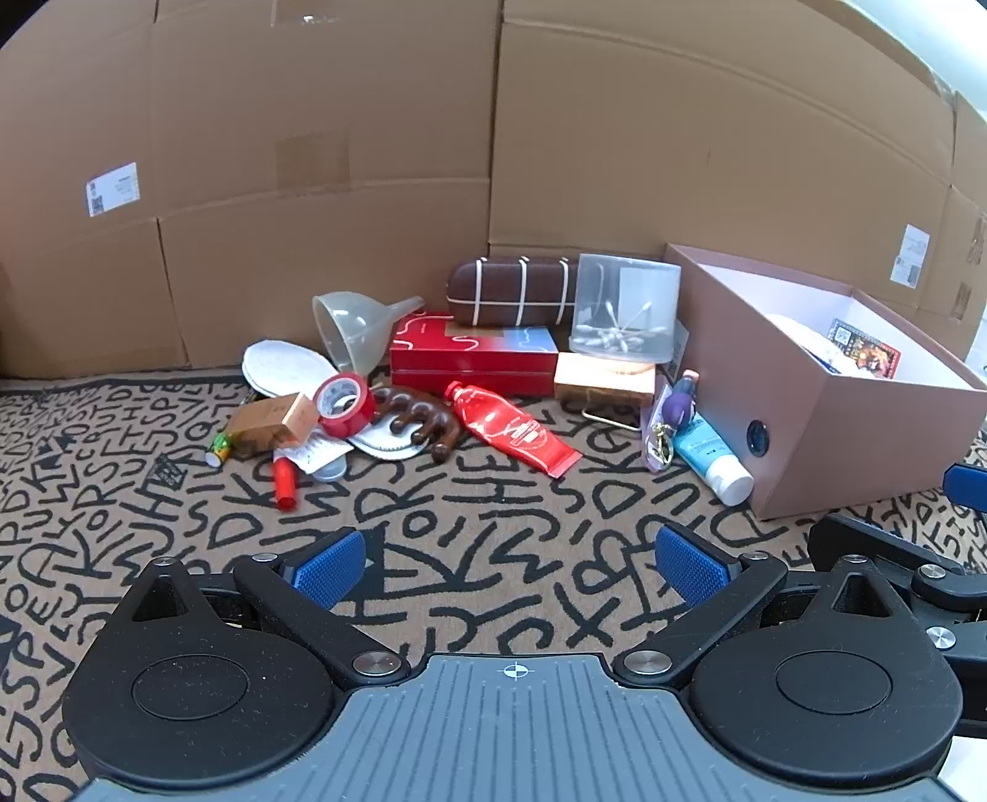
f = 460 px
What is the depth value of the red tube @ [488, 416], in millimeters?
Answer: The red tube @ [488, 416] appears at a camera distance of 355 millimeters.
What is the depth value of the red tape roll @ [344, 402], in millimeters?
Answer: The red tape roll @ [344, 402] appears at a camera distance of 340 millimeters.
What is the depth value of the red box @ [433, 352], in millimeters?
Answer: The red box @ [433, 352] appears at a camera distance of 372 millimeters.
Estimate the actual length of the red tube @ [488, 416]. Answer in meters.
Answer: The longest side of the red tube @ [488, 416] is approximately 0.115 meters.
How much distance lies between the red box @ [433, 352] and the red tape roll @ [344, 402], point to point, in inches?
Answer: The 3D distance between the red box @ [433, 352] and the red tape roll @ [344, 402] comes to 3.3 inches.
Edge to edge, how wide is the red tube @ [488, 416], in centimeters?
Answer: The true width of the red tube @ [488, 416] is 3.6 centimeters.
